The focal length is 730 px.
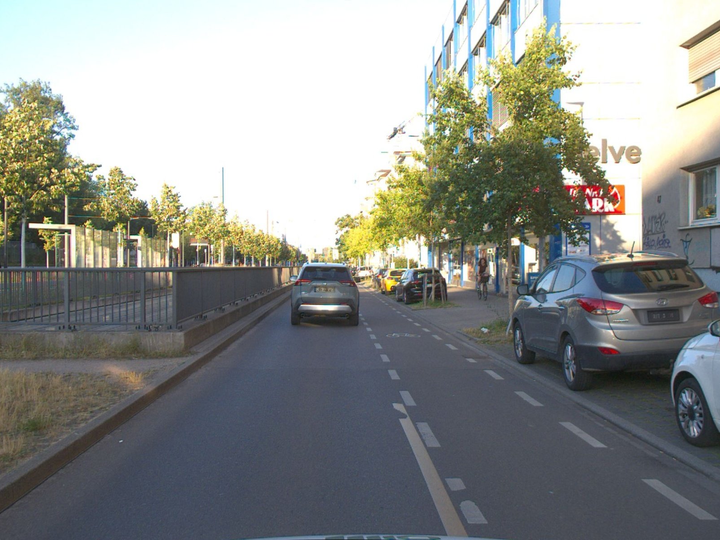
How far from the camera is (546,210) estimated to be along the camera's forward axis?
17545 millimetres

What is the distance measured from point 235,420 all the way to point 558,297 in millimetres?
5027

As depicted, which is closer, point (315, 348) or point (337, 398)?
point (337, 398)

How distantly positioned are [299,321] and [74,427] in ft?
41.2

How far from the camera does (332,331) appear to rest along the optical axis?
18.3m

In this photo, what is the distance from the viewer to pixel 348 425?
7435 millimetres

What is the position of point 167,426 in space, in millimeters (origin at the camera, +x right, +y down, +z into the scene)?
(-1925, 1490, 7216)

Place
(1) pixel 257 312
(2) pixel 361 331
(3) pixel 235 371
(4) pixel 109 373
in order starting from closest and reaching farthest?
(4) pixel 109 373, (3) pixel 235 371, (2) pixel 361 331, (1) pixel 257 312

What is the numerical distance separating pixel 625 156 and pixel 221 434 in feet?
76.0

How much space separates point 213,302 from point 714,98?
1153cm

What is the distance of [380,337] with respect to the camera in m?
16.9

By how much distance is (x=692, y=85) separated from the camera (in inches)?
672

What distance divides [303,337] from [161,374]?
6.66m

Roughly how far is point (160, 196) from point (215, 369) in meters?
32.0

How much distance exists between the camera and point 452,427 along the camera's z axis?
7.30 metres

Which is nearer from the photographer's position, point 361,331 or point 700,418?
point 700,418

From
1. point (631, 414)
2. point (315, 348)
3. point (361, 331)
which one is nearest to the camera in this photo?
point (631, 414)

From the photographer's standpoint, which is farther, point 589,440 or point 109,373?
point 109,373

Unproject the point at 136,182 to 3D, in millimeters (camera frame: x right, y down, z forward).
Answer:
(-9986, -3744, 32180)

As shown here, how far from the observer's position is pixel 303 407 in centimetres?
824

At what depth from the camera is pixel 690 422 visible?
21.7ft

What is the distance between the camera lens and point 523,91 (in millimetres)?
14977

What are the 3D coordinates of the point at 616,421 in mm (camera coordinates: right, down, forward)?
(2675, 1511, 7643)
